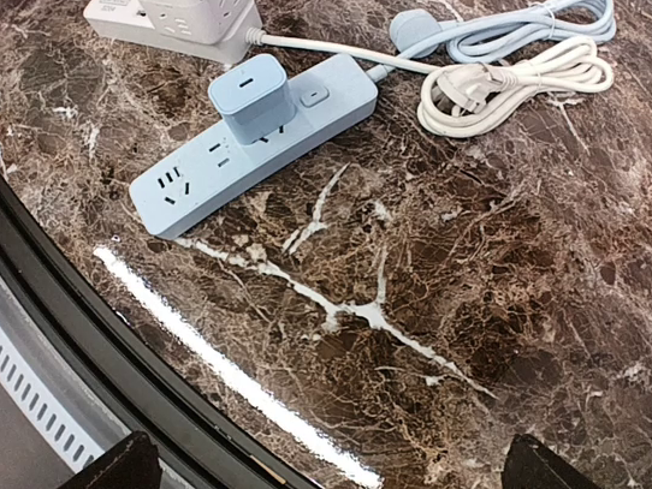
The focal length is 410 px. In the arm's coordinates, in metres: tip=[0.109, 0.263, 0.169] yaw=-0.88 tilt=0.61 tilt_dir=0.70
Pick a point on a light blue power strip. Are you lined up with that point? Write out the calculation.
Light blue power strip: at (253, 145)
Where the gripper would land if it went straight down: (336, 378)
Gap right in the picture ~ -0.049 m
Gap up in the picture ~ 0.143 m
Picture right, in the arm's axes = (cos(yaw), sin(yaw)) = (cos(-0.88), sin(-0.88)) = (0.637, -0.771)
Picture up, in the arm's axes = (-sin(yaw), cos(yaw)) = (0.771, 0.637)
Move = gap right * picture right + gap up * picture up = -0.049 * (0.637, -0.771) + 0.143 * (0.771, 0.637) = (0.079, 0.129) m
Goal = tip + move = (0.109, 0.263) + (0.079, 0.129) = (0.188, 0.392) m
Distance to move = sqrt(0.079**2 + 0.129**2) = 0.151 m
Lined up (within 0.02 m)? 0.151 >= 0.02, so no
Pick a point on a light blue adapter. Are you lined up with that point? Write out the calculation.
Light blue adapter: at (250, 95)
Where the gripper would land if it went straight down: (336, 378)
Gap right in the picture ~ -0.043 m
Gap up in the picture ~ 0.154 m
Picture right, in the arm's axes = (cos(yaw), sin(yaw)) = (cos(-0.88), sin(-0.88)) = (0.637, -0.771)
Picture up, in the arm's axes = (-sin(yaw), cos(yaw)) = (0.771, 0.637)
Move = gap right * picture right + gap up * picture up = -0.043 * (0.637, -0.771) + 0.154 * (0.771, 0.637) = (0.091, 0.131) m
Goal = tip + move = (0.109, 0.263) + (0.091, 0.131) = (0.200, 0.394) m
Distance to move = sqrt(0.091**2 + 0.131**2) = 0.160 m
Lined up (within 0.02 m)? 0.160 >= 0.02, so no
